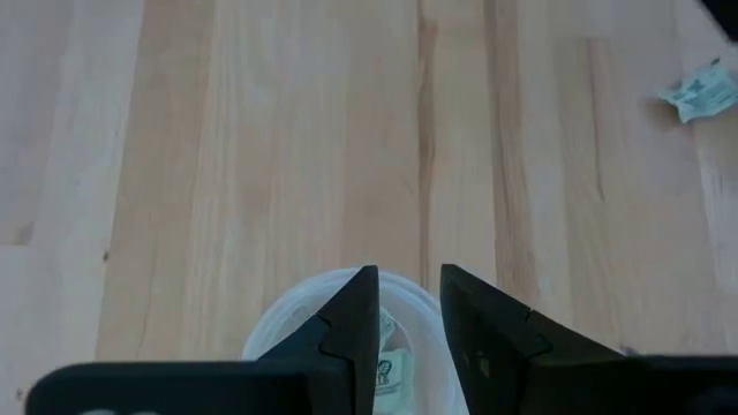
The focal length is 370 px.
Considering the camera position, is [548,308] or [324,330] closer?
[324,330]

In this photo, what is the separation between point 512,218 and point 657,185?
0.340 feet

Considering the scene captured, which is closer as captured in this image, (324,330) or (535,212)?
(324,330)

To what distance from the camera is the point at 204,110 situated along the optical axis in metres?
0.243

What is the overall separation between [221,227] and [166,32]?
0.469ft

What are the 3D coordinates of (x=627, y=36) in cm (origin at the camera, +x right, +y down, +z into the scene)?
(18.5, -12.7, 26.8)

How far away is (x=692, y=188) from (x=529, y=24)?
0.157 metres

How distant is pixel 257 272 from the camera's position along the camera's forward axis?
223 millimetres

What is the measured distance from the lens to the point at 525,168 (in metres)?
0.244

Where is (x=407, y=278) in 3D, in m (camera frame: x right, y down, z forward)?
(0.021, 0.040, 0.225)

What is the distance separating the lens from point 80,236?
0.223m

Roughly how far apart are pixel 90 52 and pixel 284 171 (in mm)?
156

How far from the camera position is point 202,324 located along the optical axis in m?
0.216

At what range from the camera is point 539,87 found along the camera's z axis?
0.256m

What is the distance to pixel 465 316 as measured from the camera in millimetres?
84

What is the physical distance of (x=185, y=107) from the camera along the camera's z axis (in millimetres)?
242
